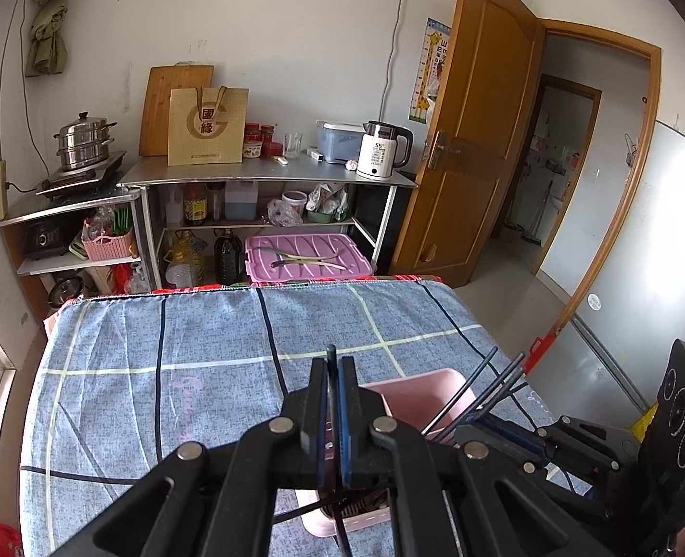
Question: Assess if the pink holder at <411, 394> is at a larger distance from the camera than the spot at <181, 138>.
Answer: no

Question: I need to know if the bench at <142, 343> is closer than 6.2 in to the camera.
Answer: no

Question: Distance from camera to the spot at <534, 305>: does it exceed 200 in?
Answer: no

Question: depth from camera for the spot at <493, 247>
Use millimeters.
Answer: 2834

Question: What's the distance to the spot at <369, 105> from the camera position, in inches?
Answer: 54.1

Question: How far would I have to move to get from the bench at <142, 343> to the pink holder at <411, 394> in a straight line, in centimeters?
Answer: 36.0

